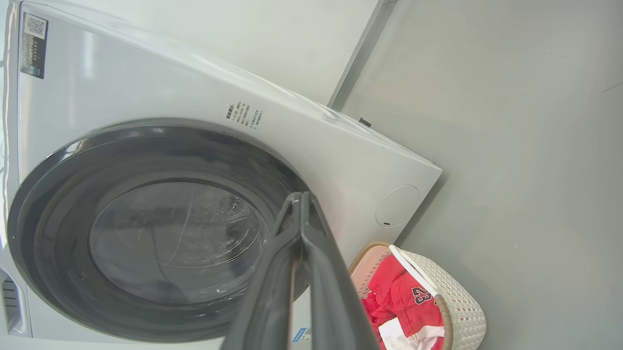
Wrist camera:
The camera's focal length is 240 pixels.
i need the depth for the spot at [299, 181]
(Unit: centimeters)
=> About 39.8 cm from the camera.
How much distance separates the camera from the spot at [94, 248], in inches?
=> Close to 15.3 in.
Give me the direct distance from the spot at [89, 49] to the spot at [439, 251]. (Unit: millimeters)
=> Best guess: 658 mm.
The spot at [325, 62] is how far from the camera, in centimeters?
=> The camera is 91.1 cm from the spot at [325, 62].
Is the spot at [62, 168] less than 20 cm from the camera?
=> no
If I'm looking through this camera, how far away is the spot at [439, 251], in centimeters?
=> That's 51.2 cm.
